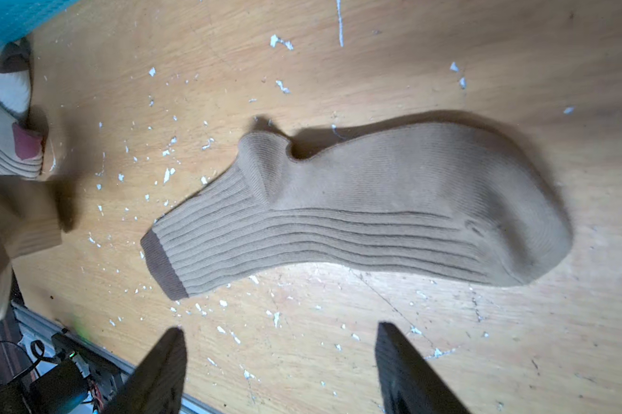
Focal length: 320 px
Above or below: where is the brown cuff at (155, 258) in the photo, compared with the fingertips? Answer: In the photo, the brown cuff at (155, 258) is above the fingertips.
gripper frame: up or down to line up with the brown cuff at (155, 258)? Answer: You'd move down.
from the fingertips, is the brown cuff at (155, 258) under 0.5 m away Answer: yes
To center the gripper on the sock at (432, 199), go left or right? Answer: Going by the photo, right.
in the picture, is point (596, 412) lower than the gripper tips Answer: Yes.
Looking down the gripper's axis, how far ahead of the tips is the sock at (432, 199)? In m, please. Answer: Something like 0.072 m.
